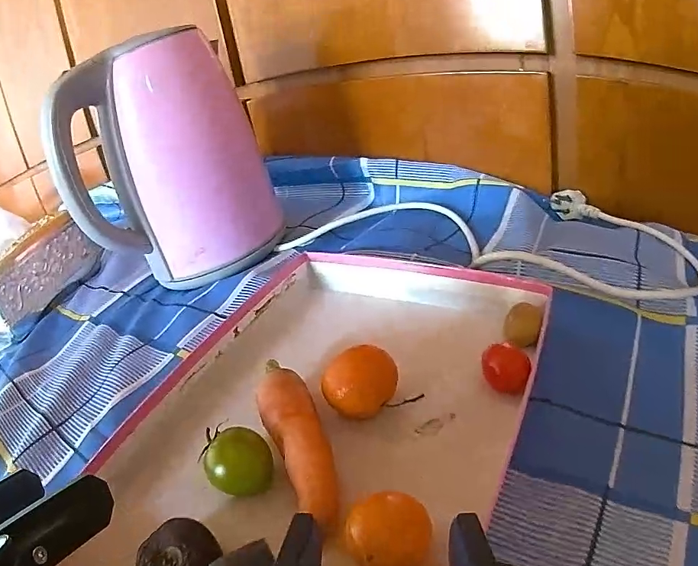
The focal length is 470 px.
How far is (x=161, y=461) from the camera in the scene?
0.23m

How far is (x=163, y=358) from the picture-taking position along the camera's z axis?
33.5 cm

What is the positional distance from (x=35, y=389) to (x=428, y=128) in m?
0.46

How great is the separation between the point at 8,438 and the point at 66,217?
336 mm

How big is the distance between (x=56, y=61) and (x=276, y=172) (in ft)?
1.90

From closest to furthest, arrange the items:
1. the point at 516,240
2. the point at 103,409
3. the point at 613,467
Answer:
the point at 613,467
the point at 103,409
the point at 516,240

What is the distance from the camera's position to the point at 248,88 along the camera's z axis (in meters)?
0.57

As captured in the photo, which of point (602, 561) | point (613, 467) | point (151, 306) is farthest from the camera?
point (151, 306)

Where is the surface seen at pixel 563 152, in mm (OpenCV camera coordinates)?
(207, -141, 425)

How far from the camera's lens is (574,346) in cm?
26.5

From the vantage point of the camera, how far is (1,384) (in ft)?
1.20

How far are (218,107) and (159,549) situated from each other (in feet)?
1.14

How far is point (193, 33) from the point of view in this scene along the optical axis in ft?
1.19

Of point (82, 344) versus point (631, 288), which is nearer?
point (631, 288)

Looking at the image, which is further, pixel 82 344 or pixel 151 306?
pixel 151 306

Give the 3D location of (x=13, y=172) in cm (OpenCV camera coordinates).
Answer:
(-88.2, -35.9, 100.2)

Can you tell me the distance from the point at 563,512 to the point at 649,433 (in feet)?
0.24

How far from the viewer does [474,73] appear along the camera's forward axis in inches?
16.85

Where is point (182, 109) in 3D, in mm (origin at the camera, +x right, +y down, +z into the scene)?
(-139, -154, 365)

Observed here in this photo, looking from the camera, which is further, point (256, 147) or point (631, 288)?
point (256, 147)

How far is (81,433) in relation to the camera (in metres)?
0.28

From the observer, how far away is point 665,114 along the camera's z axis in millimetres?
344

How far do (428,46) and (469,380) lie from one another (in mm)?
352
